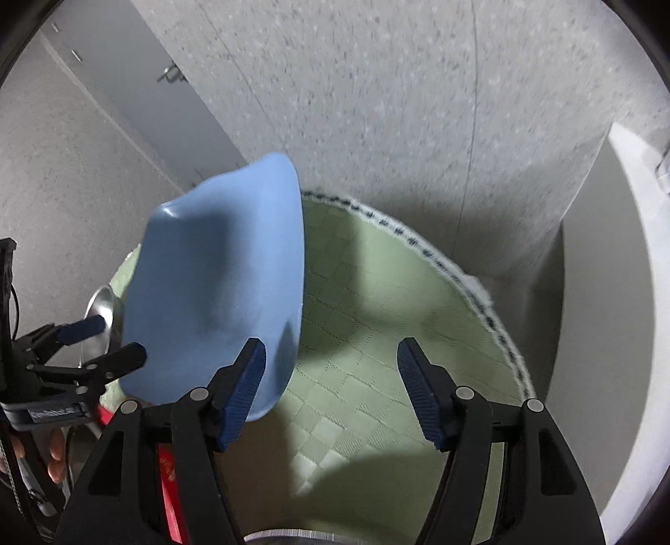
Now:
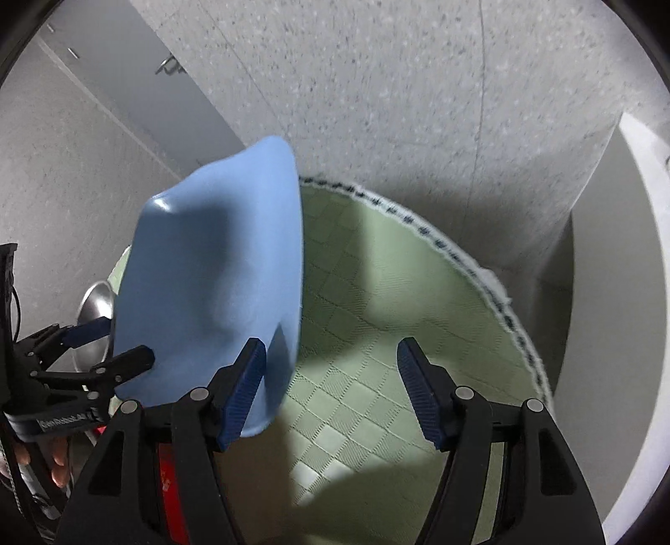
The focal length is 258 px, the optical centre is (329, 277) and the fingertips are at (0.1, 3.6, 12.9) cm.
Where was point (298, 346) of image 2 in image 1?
[298, 345]
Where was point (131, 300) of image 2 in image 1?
[139, 304]
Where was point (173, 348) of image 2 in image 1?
[176, 349]
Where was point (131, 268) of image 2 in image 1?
[140, 272]
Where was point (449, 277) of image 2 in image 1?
[435, 282]
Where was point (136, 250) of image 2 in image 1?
[144, 254]
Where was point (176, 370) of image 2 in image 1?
[175, 369]
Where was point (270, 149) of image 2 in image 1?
[274, 166]
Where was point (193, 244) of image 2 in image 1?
[200, 250]
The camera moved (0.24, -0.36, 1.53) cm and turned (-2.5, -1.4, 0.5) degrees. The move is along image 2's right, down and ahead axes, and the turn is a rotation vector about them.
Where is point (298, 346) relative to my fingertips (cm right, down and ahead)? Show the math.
Same point in image 1: (298, 345)
Lens distortion: small
With the camera's turn undone = (298, 345) rotated by (2.5, 1.4, -0.5) degrees = (305, 333)
Disparity in y = 333 − 346 = -13 px
Pixels from centre = 333 − 277 = 56 px
Depth = (focal length × move down − pixels from centre × move ahead) / disparity = (258 × (-0.36) − 56 × 1.53) / (-13) = (-92.88 − 85.68) / (-13) = -178.56 / (-13) = 13.7 cm
Right of the camera = (x − centre x) × depth / focal length = (298 − 329) × 13.7 / 258 = -1.6 cm
Down from the camera = (y − centre y) × depth / focal length = (346 − 277) × 13.7 / 258 = 3.7 cm
Offset = (right, down, depth) − fingertips = (-1.6, 3.7, 13.7) − (0.1, 3.6, 12.9) = (-1.7, 0.1, 0.8) cm
Would closing now pinch that exact spot? maybe
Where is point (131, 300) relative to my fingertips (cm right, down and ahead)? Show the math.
Same point in image 1: (139, 304)
Lens distortion: too large to triangulate
Estimated depth ≈ 16.4 cm
Right of the camera ≈ -16.2 cm
Down from the camera ≈ 1.9 cm
Offset = (right, down, depth) − fingertips = (-16.2, 1.9, 16.4) − (0.1, 3.6, 12.9) = (-16.3, -1.7, 3.5) cm
Would closing now pinch that exact spot? no
